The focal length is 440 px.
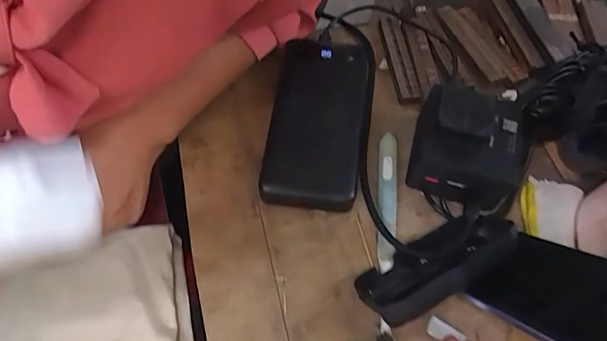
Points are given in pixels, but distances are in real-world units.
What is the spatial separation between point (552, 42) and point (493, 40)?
0.166ft

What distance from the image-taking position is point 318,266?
1.038 ft

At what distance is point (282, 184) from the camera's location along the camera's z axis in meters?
0.326

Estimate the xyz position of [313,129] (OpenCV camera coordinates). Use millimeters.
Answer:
(8, -33, 351)

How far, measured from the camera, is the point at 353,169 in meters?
0.330

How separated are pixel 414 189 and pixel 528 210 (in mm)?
88

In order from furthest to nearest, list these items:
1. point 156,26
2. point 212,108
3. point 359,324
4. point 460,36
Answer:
1. point 460,36
2. point 212,108
3. point 359,324
4. point 156,26

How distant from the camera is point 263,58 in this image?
15.51 inches

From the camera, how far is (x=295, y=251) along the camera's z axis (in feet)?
1.054

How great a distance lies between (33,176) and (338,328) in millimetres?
217

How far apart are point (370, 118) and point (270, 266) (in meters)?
0.156

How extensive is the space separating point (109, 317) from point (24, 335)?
55 millimetres

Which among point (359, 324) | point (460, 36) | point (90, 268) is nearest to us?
point (359, 324)

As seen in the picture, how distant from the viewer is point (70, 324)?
307 mm

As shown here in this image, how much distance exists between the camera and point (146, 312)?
0.315m

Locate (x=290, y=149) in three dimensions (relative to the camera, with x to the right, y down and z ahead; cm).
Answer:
(-1.0, -1.7, 34.2)

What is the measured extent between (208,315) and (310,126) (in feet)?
0.529

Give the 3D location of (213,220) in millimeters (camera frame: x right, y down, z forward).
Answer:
(-68, 38, 329)

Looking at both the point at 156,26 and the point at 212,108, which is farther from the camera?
the point at 212,108

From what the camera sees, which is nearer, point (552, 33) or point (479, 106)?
point (479, 106)

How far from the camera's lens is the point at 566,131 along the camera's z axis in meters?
0.369

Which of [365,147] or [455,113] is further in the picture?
[365,147]

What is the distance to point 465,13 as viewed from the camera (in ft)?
1.438
